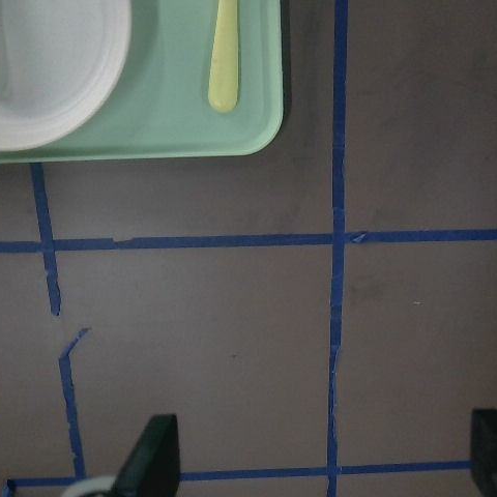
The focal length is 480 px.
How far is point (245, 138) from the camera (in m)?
0.380
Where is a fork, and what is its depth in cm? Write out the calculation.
Pixel: (226, 56)
Edge pixels: (211, 56), (238, 56)
Size in the image = 238 - 211 = 27 px
True size ≈ 2.0 cm
Distance from the camera = focal length · true size / size in the image = 480 · 2.0 / 27 = 35.6 cm
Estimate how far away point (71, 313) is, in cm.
41.6
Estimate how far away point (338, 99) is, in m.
0.378
